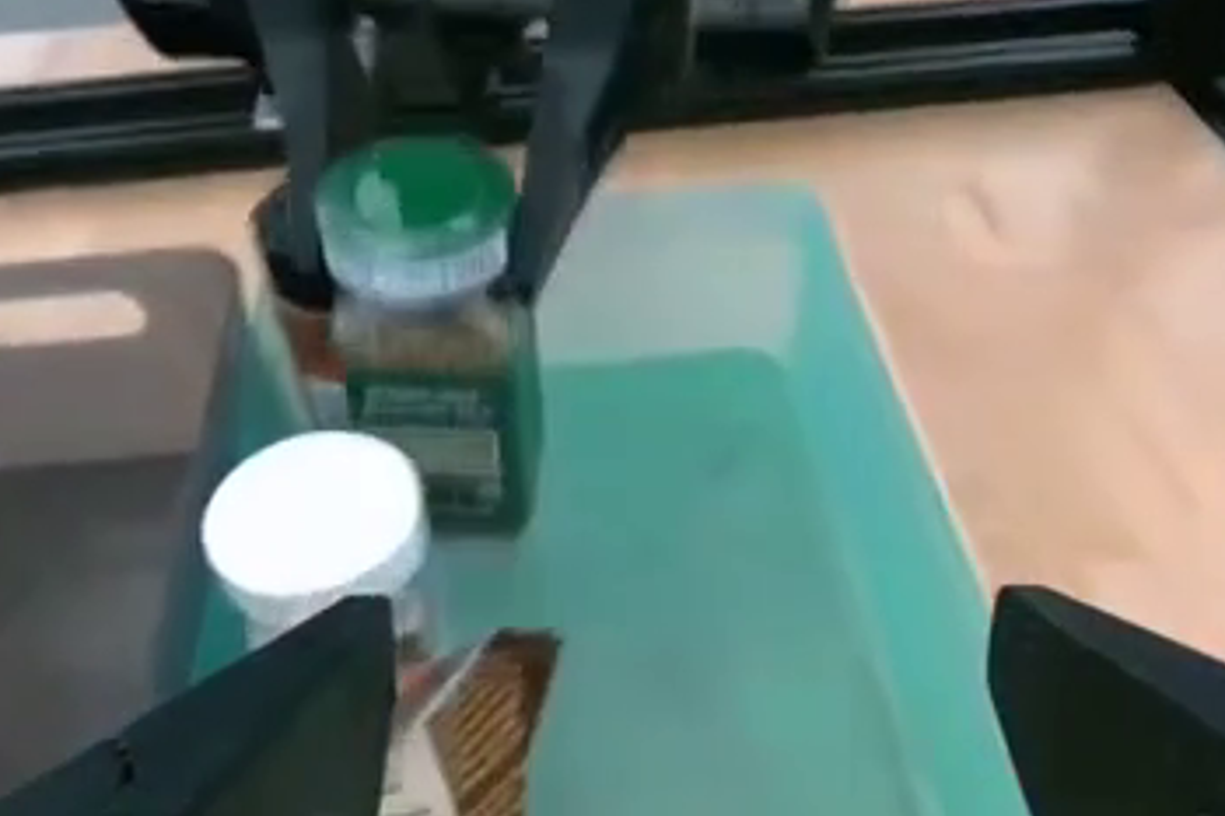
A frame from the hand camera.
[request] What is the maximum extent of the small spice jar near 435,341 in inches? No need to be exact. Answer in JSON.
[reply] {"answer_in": 4}
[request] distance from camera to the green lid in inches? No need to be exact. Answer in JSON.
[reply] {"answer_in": 9}
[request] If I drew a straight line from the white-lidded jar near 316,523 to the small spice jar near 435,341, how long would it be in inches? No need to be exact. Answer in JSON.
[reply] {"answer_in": 2}
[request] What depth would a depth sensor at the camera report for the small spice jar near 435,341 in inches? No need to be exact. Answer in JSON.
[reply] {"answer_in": 10}
